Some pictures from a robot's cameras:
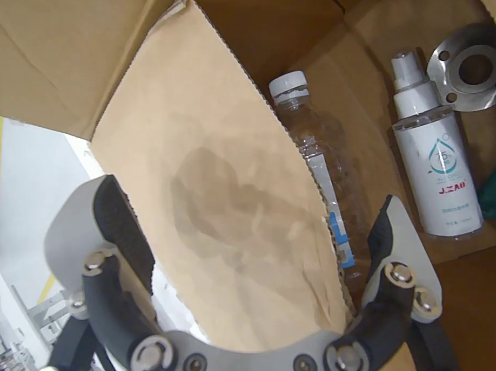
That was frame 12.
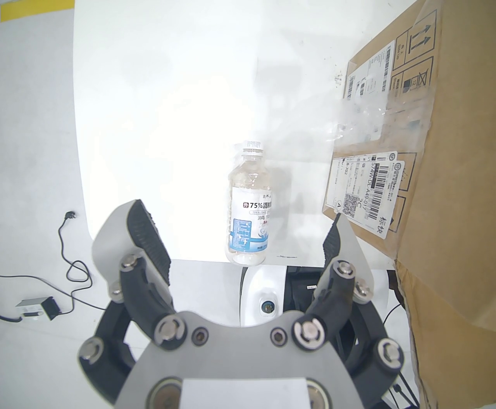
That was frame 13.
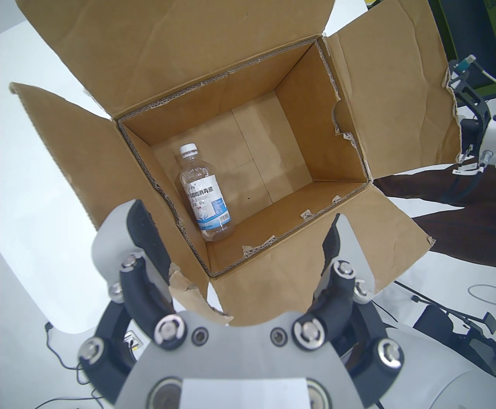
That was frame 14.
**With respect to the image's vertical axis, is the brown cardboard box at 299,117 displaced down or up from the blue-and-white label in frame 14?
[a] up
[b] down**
[a]

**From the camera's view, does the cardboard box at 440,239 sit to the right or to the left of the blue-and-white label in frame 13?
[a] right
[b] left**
[a]

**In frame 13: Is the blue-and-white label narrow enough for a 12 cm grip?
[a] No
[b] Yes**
[b]

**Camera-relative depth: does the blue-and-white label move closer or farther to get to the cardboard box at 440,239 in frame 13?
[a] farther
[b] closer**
[b]

